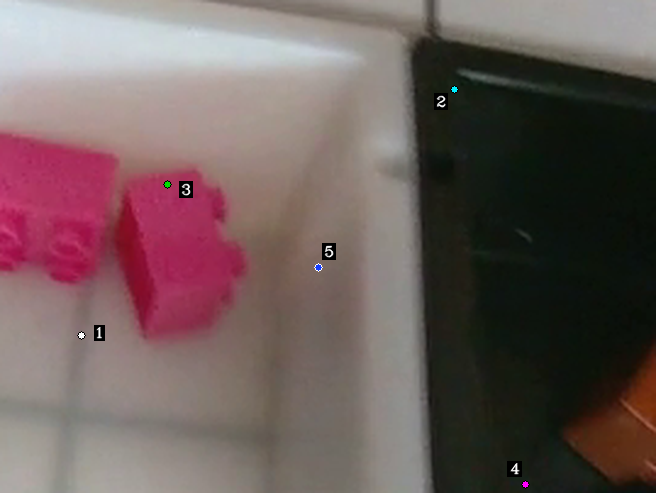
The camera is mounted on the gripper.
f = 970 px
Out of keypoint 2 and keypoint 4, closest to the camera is keypoint 2.
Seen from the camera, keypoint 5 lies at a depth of 22.8 centimetres.
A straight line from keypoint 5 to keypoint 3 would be 4.3 centimetres long.
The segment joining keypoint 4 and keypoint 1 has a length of 12.5 centimetres.
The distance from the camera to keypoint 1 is 24.5 centimetres.
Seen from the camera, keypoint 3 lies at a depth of 23.5 centimetres.
